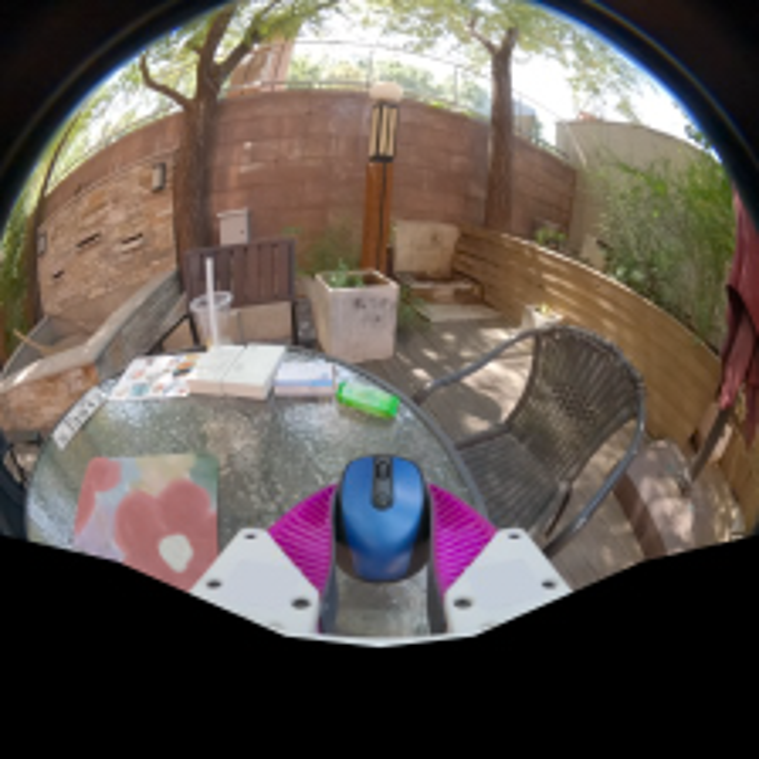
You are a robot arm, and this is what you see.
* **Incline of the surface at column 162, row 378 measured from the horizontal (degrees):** 0
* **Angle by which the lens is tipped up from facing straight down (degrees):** 54
